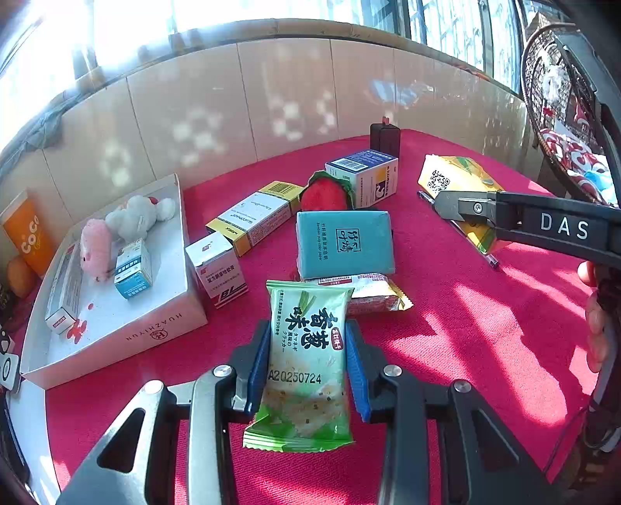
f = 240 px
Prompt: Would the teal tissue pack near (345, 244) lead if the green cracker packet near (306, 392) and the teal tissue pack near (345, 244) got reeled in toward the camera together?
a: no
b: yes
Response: a

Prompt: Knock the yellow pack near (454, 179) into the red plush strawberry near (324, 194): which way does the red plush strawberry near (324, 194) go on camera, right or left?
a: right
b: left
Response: b

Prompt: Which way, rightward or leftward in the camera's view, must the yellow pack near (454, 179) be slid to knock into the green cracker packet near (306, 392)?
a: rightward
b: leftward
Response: b

